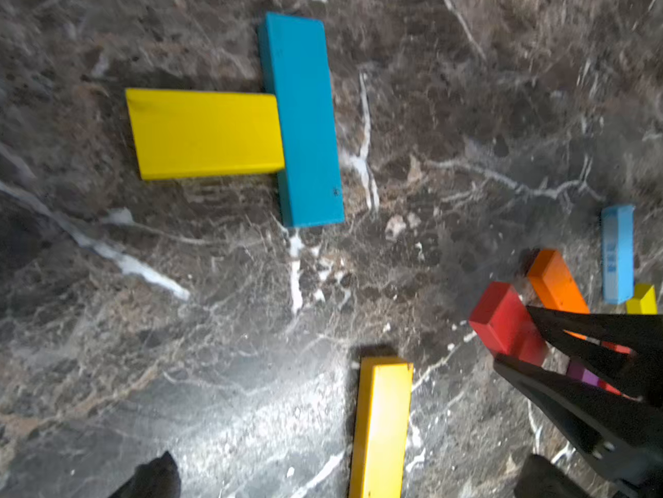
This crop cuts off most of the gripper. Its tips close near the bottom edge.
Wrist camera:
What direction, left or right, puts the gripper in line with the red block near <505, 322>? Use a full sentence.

Aligning the TCP with the red block near <505, 322> requires a shift to the right.

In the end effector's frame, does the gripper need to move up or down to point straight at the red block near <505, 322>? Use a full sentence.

To aim directly at the red block near <505, 322>, the end effector must shift, in its own frame, down.

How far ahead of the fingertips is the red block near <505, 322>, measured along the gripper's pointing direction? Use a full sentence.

Along where the gripper points, the separation between its tips and the red block near <505, 322> is 0.104 metres.

